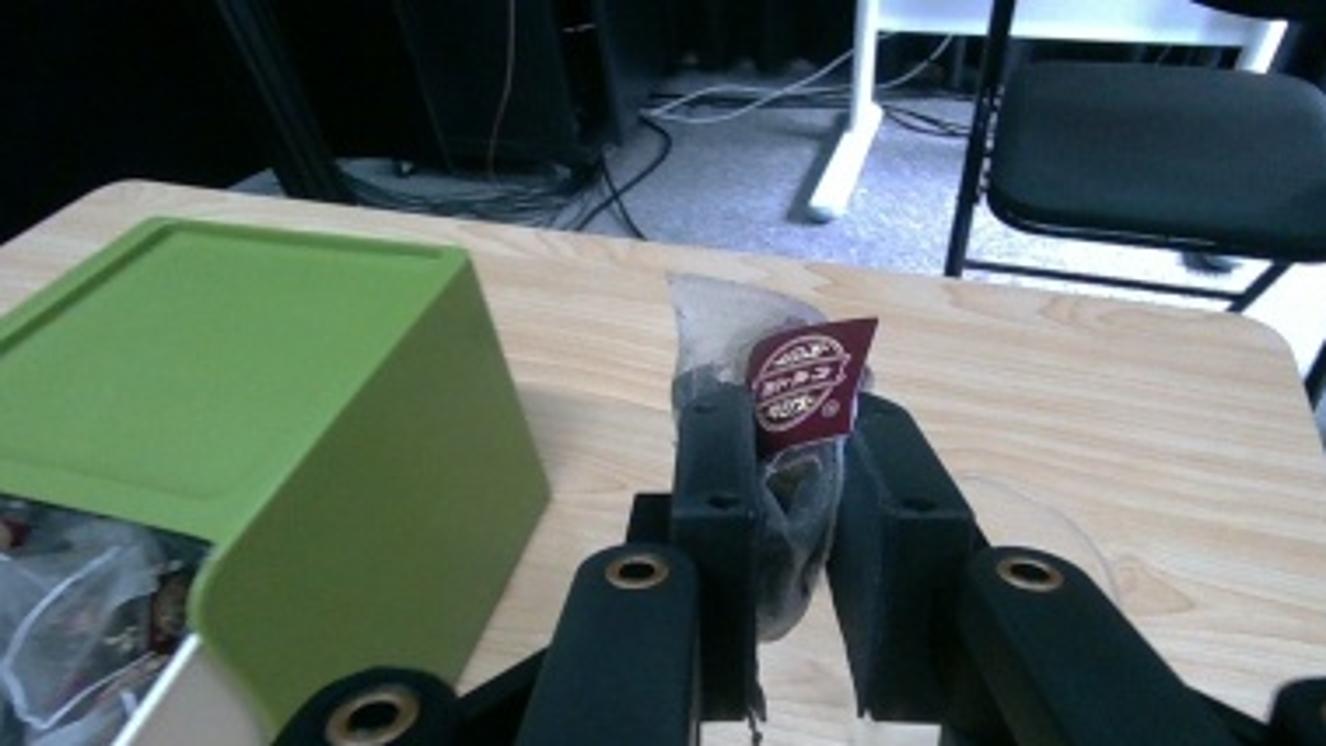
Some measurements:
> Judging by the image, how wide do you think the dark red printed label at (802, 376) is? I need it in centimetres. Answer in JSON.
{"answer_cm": 1.4}
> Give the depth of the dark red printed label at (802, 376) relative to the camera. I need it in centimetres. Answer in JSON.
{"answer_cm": 9.7}
